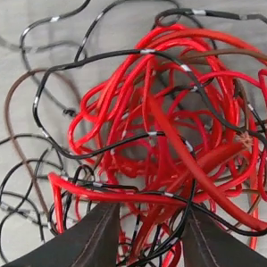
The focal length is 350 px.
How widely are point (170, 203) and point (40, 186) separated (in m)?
0.094

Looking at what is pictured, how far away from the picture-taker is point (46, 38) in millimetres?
172

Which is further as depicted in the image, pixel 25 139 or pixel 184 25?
pixel 25 139

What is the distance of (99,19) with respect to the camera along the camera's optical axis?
164 millimetres

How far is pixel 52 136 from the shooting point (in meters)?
0.187

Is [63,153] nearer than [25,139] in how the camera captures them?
Yes

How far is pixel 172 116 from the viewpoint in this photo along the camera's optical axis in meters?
0.153

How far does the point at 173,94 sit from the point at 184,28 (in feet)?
0.089

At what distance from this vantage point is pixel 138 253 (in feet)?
0.429

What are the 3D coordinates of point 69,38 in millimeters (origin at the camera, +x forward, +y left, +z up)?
(170, 30, 44)

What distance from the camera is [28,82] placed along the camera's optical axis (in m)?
0.180

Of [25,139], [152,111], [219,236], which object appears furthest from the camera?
[25,139]

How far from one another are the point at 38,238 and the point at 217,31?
0.148m

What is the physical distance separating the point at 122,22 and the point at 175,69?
0.034 m

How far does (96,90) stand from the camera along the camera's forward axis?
16.5 centimetres

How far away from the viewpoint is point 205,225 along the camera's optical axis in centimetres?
10.6

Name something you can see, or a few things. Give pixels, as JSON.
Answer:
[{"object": "cables", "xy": [199, 143]}]

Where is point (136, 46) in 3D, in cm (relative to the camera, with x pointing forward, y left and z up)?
(16.0, -0.1, 3.9)
